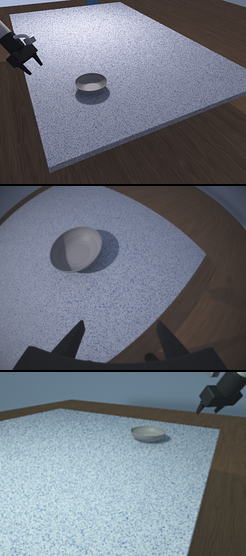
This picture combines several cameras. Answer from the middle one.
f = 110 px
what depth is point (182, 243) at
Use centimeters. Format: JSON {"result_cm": 33.5}
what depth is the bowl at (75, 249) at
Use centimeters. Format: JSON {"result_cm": 30.6}
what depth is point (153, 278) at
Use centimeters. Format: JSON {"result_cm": 28.4}
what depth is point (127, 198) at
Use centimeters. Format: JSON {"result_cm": 42.8}
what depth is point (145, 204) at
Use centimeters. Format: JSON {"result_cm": 145.7}
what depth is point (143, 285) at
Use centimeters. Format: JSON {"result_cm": 27.6}
